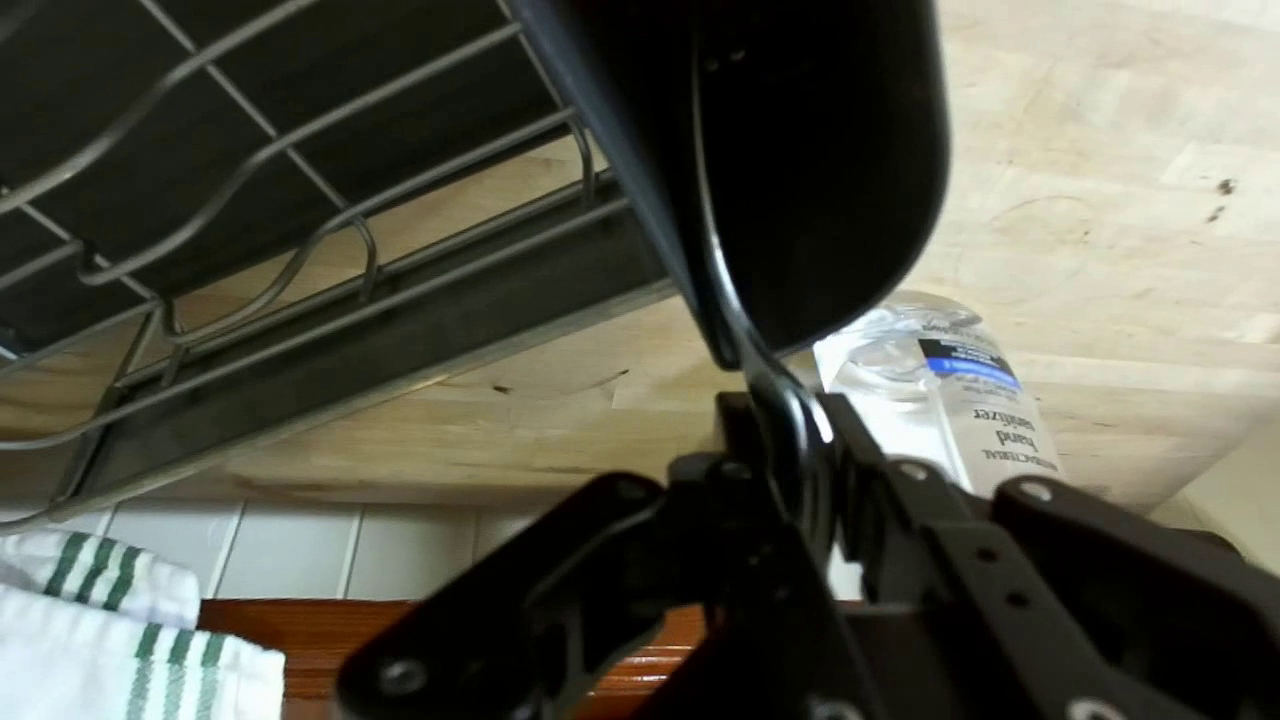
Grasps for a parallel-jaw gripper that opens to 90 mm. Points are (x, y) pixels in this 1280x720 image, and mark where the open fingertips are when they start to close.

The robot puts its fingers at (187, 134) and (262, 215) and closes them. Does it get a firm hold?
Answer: Yes

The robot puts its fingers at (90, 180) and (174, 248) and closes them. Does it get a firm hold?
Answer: Yes

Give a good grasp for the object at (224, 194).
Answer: [[135, 151], [220, 234]]

